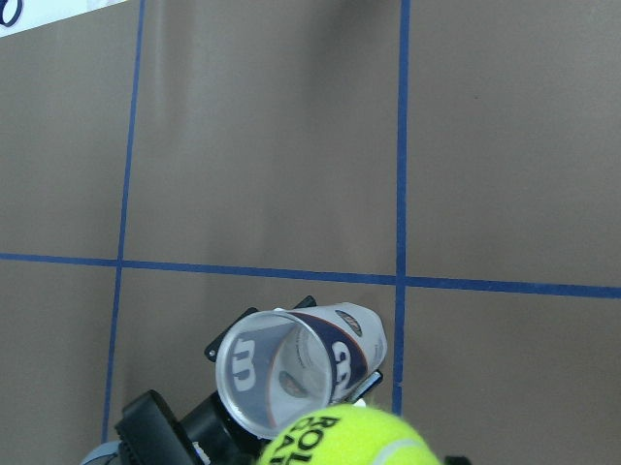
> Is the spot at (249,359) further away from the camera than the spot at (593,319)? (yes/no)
No.
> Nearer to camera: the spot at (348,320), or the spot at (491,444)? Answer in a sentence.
It's the spot at (348,320).
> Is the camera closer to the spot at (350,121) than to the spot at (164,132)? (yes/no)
Yes.
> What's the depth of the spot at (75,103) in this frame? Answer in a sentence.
It's 708 mm away.
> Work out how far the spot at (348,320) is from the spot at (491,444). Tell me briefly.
Estimated: 201 mm.
